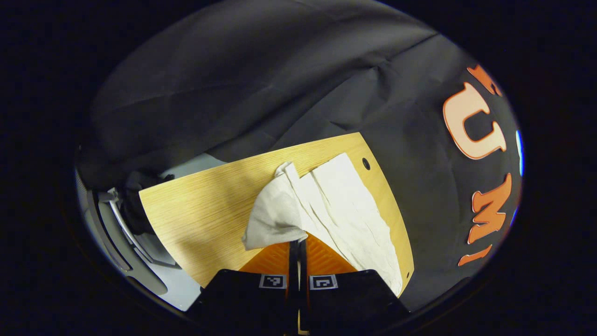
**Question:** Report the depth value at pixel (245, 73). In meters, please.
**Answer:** About 0.312 m.

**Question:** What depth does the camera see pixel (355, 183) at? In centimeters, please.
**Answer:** That's 39.5 cm.

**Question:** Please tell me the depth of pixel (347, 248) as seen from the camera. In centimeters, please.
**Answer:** I'd say 27.3 cm.

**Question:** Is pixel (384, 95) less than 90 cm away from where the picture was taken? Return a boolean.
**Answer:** true

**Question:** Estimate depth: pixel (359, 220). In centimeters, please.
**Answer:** I'd estimate 34.0 cm.

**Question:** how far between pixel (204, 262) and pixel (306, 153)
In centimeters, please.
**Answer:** About 31.6 cm apart.

